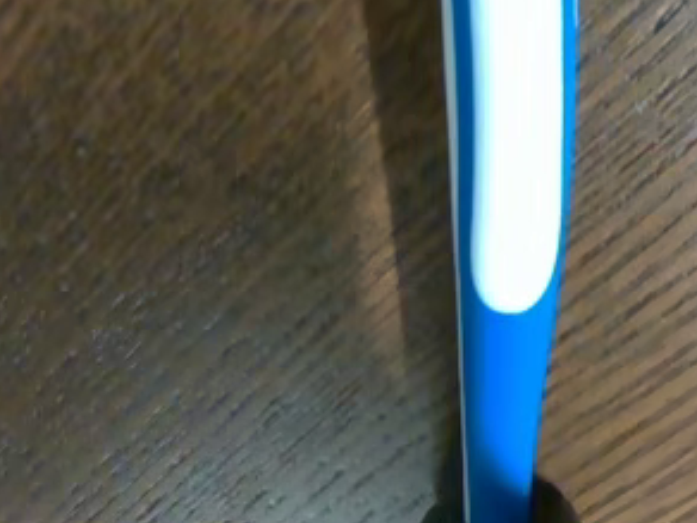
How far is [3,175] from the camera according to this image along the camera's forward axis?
81 mm

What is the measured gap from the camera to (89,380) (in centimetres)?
9.3

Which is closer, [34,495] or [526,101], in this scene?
[526,101]

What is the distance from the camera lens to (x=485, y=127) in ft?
0.199

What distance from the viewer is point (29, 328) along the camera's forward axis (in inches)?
3.57

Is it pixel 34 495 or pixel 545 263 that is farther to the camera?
pixel 34 495

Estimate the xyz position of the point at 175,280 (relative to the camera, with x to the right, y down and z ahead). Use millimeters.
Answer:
(-17, 2, 84)

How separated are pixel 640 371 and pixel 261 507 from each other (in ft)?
0.164

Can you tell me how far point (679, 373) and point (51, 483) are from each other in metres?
0.077

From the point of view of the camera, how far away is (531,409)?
0.240ft

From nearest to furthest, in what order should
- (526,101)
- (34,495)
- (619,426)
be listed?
(526,101) → (619,426) → (34,495)

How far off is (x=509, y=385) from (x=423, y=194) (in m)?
0.020

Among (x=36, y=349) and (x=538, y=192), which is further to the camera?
(x=36, y=349)

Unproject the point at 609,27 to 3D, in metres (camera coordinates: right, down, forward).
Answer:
(0.022, -0.020, 0.063)

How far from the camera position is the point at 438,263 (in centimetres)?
7.7

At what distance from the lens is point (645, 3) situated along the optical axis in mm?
62

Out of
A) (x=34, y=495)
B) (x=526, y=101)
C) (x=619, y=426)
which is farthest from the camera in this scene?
(x=34, y=495)

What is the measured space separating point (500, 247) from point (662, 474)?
0.042 m

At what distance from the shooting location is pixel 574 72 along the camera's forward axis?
2.34 inches

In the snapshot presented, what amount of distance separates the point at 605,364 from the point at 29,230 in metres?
0.061

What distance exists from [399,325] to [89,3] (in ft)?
0.136

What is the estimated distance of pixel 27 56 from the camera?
0.244 ft

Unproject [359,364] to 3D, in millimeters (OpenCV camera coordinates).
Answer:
(2, 11, 86)
